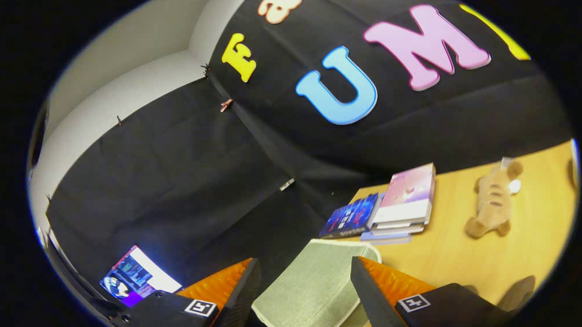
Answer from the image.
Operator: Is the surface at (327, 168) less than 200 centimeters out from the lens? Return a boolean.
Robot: True
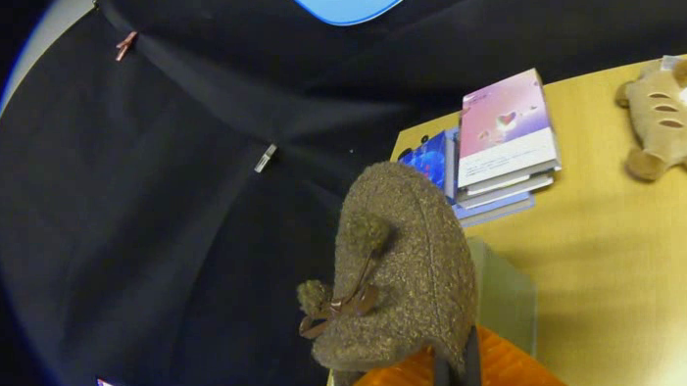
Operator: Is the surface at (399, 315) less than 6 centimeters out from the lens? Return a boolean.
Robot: False
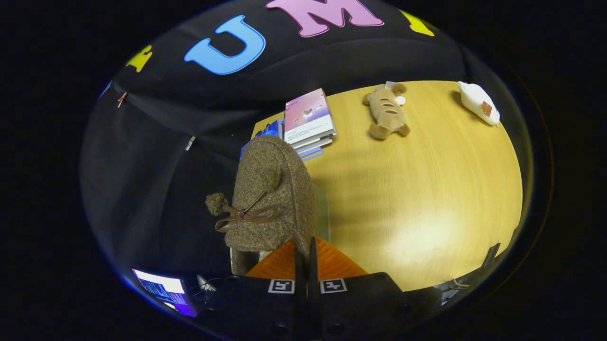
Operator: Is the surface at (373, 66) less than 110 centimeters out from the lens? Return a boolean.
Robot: True
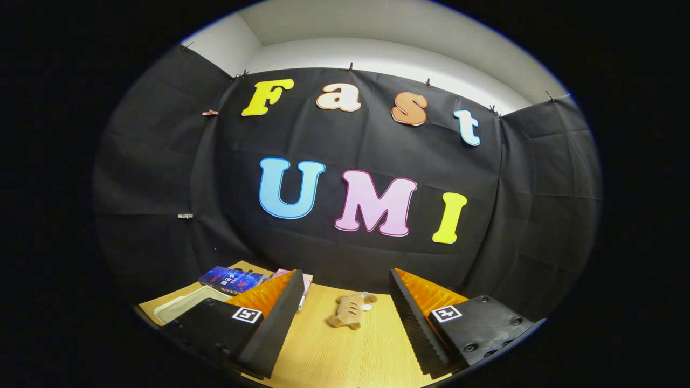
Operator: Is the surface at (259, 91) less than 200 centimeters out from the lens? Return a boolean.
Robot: True
